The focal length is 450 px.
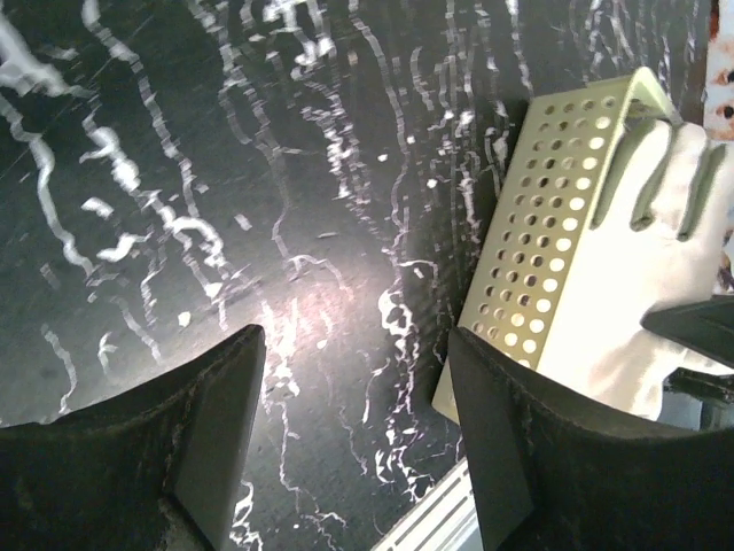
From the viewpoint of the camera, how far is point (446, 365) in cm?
36.3

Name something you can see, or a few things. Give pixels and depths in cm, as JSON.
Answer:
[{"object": "basket", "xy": [551, 229], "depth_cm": 32.1}, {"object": "glove", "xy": [655, 265], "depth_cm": 34.6}]

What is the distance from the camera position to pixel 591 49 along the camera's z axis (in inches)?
15.97

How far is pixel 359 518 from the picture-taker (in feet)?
1.145

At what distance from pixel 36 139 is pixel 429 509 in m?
0.397

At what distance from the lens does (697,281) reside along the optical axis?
34.3 cm

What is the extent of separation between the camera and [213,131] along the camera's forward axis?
224mm

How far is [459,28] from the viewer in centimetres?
30.7

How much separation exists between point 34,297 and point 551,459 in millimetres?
212

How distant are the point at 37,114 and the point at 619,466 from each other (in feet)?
0.738

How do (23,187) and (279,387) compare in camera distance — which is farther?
(279,387)

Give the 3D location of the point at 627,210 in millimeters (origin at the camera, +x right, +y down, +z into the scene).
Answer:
(205, -52, 339)

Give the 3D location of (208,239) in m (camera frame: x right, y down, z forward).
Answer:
(-0.078, -0.021, 0.234)

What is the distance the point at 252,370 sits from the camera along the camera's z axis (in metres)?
0.134

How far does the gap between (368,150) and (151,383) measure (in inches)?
8.66

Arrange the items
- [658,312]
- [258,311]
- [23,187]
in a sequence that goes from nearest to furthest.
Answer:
1. [23,187]
2. [258,311]
3. [658,312]

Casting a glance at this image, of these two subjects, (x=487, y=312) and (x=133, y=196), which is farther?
(x=487, y=312)

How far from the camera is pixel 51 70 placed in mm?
181
